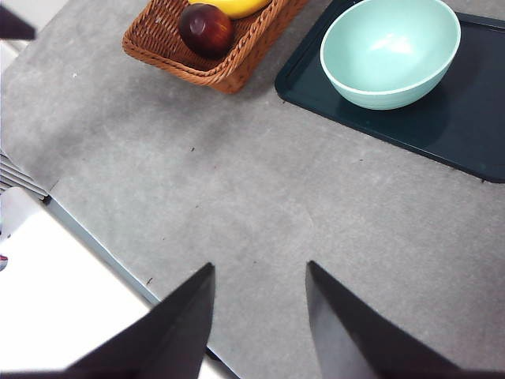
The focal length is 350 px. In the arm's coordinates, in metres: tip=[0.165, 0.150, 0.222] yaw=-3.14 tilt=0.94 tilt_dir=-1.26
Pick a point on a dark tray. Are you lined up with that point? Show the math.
Dark tray: pixel (454, 126)
Spot straight below the gripper: (353, 340)
Gap right in the image ≈ 0.113 m
Gap up in the image ≈ 0.178 m
Image right, in the arm's axes = (cos(yaw), sin(yaw)) = (cos(-3.14), sin(-3.14)) = (-1.000, -0.002)
Image up, in the arm's axes = (-sin(yaw), cos(yaw)) = (0.002, -1.000)
Move = gap right × image right + gap up × image up = 0.113 × (-1.000, -0.002) + 0.178 × (0.002, -1.000) = (-0.113, -0.178) m
Goal = tip + move = (0.165, 0.150) + (-0.113, -0.178) = (0.052, -0.028) m
Length of the move = √((-0.113)² + (-0.178)²) = 0.211 m
Lined up (within 0.02 m)? 0.211 ≥ 0.02, so no
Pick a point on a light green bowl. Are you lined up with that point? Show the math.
Light green bowl: pixel (388, 50)
Spot straight below the gripper: (353, 340)
Gap right in the image ≈ 0.073 m
Gap up in the image ≈ 0.282 m
Image right, in the arm's axes = (cos(yaw), sin(yaw)) = (cos(-3.14), sin(-3.14)) = (-1.000, -0.002)
Image up, in the arm's axes = (-sin(yaw), cos(yaw)) = (0.002, -1.000)
Move = gap right × image right + gap up × image up = 0.073 × (-1.000, -0.002) + 0.282 × (0.002, -1.000) = (-0.072, -0.282) m
Goal = tip + move = (0.165, 0.150) + (-0.072, -0.282) = (0.093, -0.132) m
Length of the move = √((-0.072)² + (-0.282)²) = 0.291 m
Lined up (within 0.02 m)? 0.291 ≥ 0.02, so no
